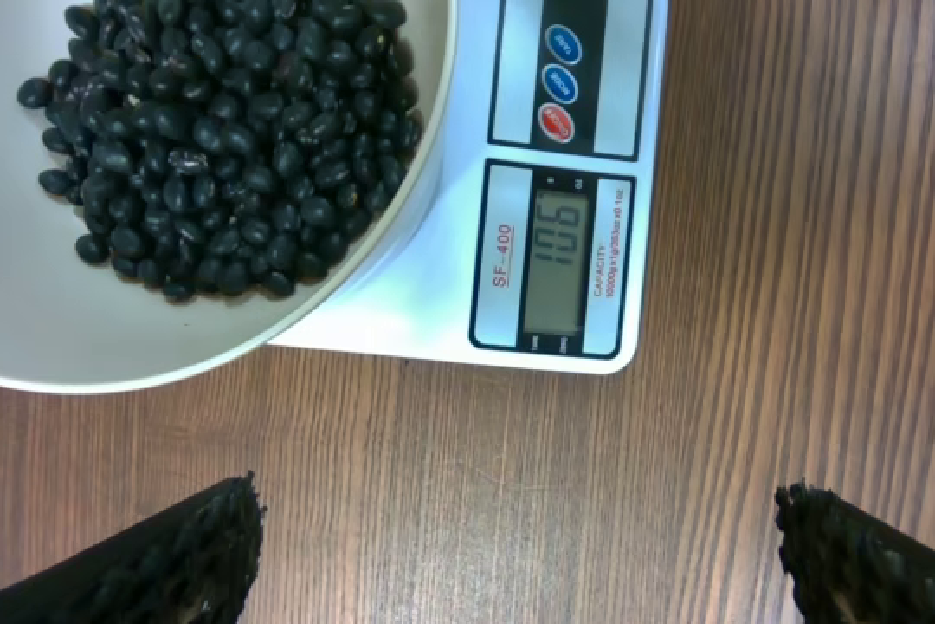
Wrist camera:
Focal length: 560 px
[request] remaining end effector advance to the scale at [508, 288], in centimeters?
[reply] 11.5 cm
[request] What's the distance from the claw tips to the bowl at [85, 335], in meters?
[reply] 0.136 m
